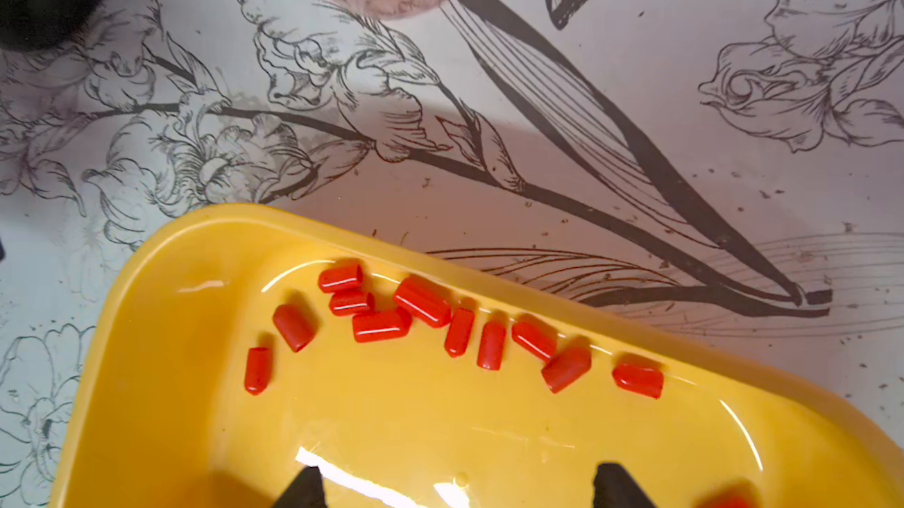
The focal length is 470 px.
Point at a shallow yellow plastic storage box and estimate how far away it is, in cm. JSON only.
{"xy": [455, 456], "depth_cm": 19.3}
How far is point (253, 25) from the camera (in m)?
0.219
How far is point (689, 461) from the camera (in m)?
0.178
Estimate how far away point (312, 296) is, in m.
0.202
